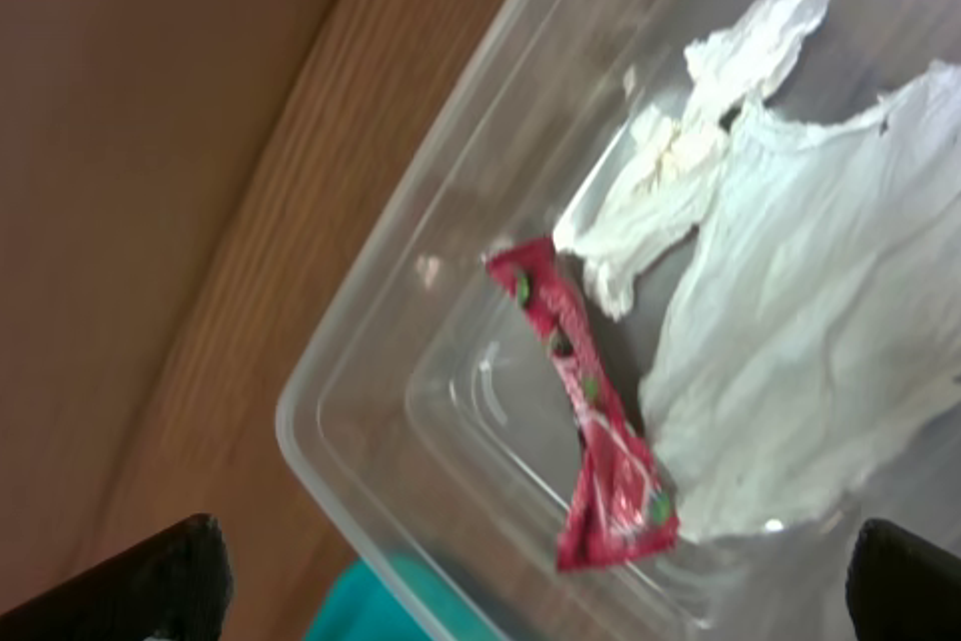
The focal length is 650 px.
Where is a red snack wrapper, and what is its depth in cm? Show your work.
Pixel: (594, 434)
Edge pixels: (545, 238), (622, 564)
Apparent span = √((622 - 545)² + (564 - 238)²) = 335 px
Real span ≈ 13.5 cm
Distance = focal length · real span / apparent span = 650 · 13.5 / 335 = 26.2 cm
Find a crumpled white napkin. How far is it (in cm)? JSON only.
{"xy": [826, 338], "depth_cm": 24.2}
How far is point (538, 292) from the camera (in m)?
0.246
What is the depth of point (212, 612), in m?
0.091
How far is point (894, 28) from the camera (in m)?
0.239
